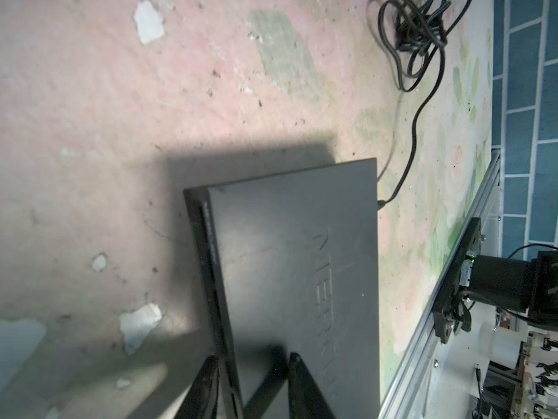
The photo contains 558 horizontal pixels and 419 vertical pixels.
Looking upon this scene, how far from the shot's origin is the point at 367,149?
186 millimetres

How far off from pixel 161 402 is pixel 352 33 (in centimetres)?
21.2

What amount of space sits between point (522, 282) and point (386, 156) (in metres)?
0.28

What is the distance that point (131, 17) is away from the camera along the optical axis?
0.246 ft

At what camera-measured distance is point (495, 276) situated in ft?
1.14

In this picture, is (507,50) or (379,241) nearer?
(379,241)

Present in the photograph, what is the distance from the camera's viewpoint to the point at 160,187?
0.08 m

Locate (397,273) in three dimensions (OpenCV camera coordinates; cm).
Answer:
(11.6, 6.0, 24.6)

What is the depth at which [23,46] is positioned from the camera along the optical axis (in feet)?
0.19

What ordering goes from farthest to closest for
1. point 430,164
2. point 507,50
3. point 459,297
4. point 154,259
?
1. point 507,50
2. point 459,297
3. point 430,164
4. point 154,259

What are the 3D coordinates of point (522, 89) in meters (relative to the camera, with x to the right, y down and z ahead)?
(0.428, -0.198, 0.494)

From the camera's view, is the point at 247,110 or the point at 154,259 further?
the point at 247,110

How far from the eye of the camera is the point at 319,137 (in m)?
0.15

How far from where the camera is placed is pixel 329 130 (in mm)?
152

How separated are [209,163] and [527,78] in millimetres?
630

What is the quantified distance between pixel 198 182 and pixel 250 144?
3.1 centimetres

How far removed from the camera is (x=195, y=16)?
0.295 ft
